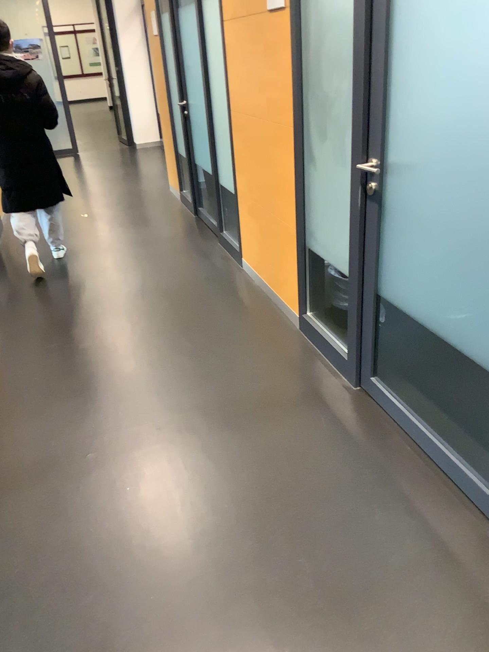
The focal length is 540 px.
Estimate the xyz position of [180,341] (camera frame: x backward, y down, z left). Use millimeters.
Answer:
(-3029, 125, 350)

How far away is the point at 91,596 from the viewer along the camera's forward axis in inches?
64.4

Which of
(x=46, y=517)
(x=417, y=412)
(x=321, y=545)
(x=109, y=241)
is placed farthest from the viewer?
(x=109, y=241)

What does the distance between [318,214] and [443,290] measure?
916mm

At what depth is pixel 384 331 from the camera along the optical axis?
116 inches

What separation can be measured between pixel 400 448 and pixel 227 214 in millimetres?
2453

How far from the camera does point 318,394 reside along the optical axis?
8.12 ft

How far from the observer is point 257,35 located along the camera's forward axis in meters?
2.79

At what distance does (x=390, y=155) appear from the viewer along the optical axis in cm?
193

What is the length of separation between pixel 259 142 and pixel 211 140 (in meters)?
1.13

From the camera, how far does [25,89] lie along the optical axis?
3.68 meters

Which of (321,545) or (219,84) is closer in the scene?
(321,545)

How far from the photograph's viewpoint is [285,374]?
2.65 m

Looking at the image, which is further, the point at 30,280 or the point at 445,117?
the point at 30,280

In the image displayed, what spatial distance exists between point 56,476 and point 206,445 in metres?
0.60

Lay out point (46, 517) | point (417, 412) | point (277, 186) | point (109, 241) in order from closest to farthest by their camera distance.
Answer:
point (46, 517) < point (417, 412) < point (277, 186) < point (109, 241)

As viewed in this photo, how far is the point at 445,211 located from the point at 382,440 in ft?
3.14

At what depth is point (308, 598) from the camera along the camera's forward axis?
1.57 metres

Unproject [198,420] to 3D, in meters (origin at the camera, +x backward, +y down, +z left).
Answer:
(-2.38, 0.45, 0.20)

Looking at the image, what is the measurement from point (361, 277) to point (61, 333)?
1875 millimetres

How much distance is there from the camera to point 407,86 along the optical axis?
5.67ft

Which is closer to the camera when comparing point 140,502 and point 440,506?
point 440,506

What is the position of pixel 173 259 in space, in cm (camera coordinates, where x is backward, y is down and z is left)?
(-420, -46, 55)
